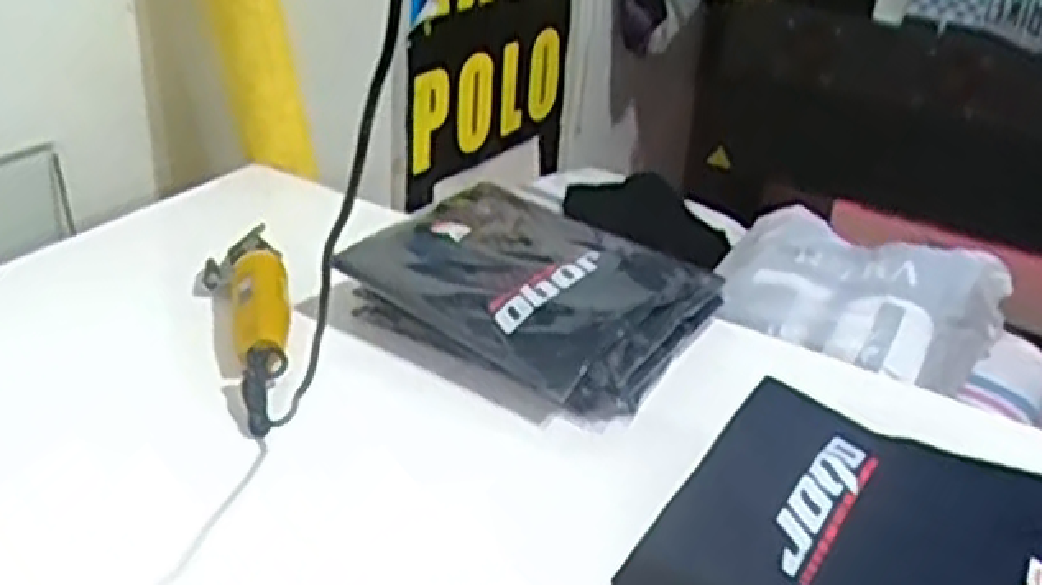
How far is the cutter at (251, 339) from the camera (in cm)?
116.7
